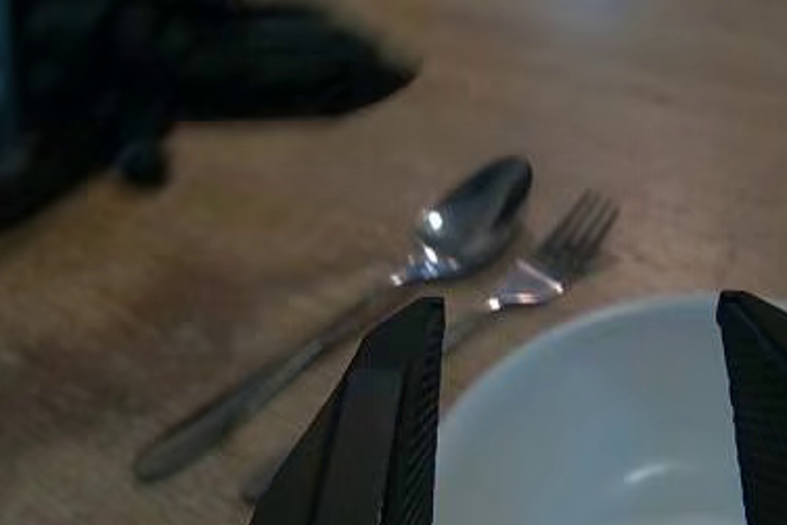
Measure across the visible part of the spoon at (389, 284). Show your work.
Physical size ~ 17.6 cm
Edge pixels: (134, 471), (531, 181)
Apparent size = sqrt((531 - 134)**2 + (471 - 181)**2) = 492 px
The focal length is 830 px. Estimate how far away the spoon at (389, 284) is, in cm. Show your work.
Depth = focal length * physical size / apparent size = 830 * 17.6 / 492 = 29.7 cm
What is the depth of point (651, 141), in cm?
35.5
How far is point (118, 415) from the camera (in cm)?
28.9
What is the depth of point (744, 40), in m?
0.41
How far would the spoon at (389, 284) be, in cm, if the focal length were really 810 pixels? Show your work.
Depth = focal length * physical size / apparent size = 810 * 17.6 / 492 = 29.0 cm
